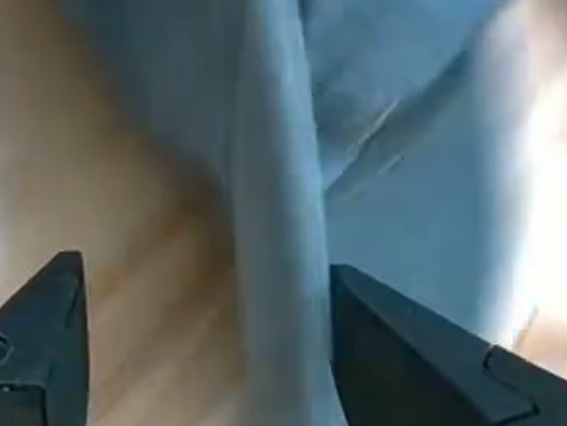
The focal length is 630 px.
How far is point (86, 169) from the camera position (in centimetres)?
16.3

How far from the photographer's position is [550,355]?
295 mm

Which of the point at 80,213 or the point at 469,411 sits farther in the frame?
the point at 80,213

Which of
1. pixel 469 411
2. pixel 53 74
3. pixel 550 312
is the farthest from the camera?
pixel 550 312

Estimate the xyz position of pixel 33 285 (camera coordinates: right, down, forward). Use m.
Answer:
(-0.036, 0.010, 0.086)

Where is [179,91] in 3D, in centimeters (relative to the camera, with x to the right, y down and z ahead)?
(-2.7, -3.1, 15.9)

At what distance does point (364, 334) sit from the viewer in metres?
0.089

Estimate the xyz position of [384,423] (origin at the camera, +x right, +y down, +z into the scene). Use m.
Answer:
(0.012, 0.027, 0.084)

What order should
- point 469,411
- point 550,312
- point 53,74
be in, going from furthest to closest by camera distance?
point 550,312 > point 53,74 > point 469,411

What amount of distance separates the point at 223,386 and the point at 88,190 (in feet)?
0.231

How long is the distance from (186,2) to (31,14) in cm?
4.4

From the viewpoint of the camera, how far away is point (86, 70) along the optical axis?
0.541ft

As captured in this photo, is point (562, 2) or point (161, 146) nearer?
point (161, 146)

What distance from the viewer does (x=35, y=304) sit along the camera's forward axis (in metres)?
0.079

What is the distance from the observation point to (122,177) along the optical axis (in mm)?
170

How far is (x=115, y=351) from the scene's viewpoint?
16.3 cm

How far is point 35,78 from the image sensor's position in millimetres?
155

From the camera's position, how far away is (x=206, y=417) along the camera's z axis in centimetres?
18.0

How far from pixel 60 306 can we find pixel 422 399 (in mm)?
46

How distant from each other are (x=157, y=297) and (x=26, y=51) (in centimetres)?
7.5

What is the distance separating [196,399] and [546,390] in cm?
12.7

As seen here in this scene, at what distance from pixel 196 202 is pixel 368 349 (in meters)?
0.107

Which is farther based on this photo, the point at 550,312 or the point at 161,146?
the point at 550,312
